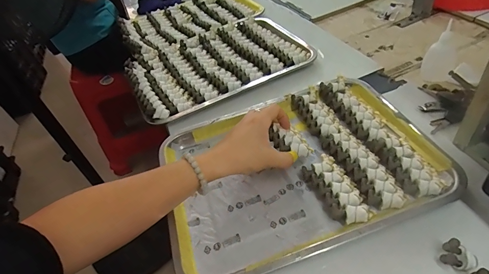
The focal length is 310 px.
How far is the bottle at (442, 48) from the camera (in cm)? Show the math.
Opposite edges: (453, 19), (421, 76)
Real size ~ 10.5 cm
Size in the image = sqrt((453 - 421)**2 + (76 - 19)**2) = 65 px
Depth = focal length * real size / size in the image = 310 * 10.5 / 65 = 50.1 cm
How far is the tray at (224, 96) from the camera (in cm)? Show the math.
Opposite edges: (138, 106), (302, 38)
Real size ~ 36.4 cm
Size in the image = sqrt((302 - 138)**2 + (106 - 38)**2) = 178 px
Depth = focal length * real size / size in the image = 310 * 36.4 / 178 = 63.4 cm
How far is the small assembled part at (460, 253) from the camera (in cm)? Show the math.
Opposite edges: (442, 243), (470, 271)
Real size ~ 3.8 cm
Size in the image = sqrt((470 - 442)**2 + (271 - 243)**2) = 40 px
Depth = focal length * real size / size in the image = 310 * 3.8 / 40 = 29.4 cm
